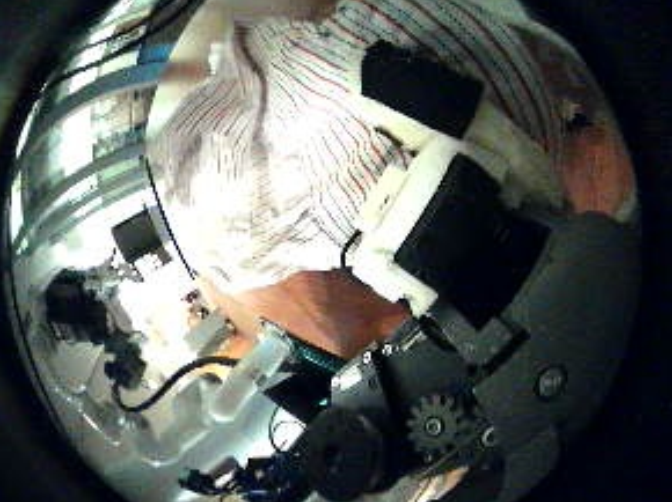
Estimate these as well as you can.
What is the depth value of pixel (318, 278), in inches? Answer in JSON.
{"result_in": 7.1}
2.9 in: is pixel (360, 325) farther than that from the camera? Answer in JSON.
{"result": true}
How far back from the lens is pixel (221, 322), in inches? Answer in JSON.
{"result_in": 194.2}
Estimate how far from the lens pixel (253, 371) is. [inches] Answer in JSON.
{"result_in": 15.5}
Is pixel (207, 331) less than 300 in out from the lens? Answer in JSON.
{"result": true}
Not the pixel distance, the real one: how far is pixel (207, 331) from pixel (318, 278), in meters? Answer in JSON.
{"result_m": 6.624}
